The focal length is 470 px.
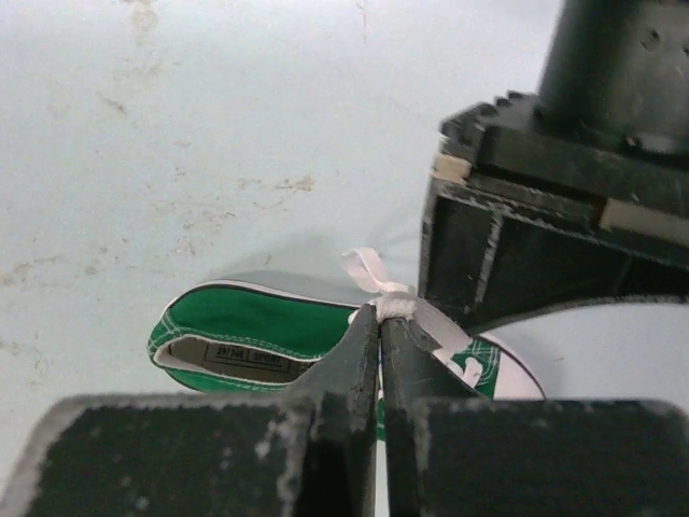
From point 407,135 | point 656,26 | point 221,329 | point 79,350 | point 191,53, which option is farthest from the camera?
point 407,135

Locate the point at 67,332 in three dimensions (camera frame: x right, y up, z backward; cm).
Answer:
(-15.9, -4.3, -27.8)

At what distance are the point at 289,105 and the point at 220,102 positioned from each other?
44mm

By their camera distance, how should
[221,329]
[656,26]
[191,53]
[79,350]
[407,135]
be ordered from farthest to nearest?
[407,135]
[191,53]
[79,350]
[221,329]
[656,26]

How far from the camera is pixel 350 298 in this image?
31.6cm

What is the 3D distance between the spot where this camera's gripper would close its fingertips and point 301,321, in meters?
0.127

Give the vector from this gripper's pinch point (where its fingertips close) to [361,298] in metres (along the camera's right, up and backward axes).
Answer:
(0.001, -0.010, -0.169)

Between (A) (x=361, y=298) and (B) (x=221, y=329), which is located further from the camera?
(A) (x=361, y=298)

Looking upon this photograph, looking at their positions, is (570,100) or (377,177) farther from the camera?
(377,177)

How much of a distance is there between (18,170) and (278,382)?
193 mm

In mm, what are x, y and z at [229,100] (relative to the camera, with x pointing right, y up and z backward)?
(-74, 103, -308)

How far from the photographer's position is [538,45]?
0.366 meters

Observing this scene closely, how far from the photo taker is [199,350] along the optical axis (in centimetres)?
22.9

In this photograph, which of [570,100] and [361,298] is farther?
[361,298]

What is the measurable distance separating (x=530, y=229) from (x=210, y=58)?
0.250m

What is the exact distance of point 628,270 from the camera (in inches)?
5.13

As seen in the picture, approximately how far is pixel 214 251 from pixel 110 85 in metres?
0.118

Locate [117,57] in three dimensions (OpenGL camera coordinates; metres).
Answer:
(-0.139, 0.123, -0.294)

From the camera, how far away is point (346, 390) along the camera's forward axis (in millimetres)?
82

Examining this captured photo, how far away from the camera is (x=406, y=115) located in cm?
33.5

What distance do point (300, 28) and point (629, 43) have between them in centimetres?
26.2

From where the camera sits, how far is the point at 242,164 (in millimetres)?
307

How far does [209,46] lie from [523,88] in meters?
0.236

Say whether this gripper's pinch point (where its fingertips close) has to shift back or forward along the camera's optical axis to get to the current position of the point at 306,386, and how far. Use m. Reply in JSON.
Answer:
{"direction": "back", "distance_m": 0.063}

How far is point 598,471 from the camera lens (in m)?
0.030

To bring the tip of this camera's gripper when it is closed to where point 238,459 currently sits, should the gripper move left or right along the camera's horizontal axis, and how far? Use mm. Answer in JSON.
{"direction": "left", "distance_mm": 18}

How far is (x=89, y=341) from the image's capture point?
280mm
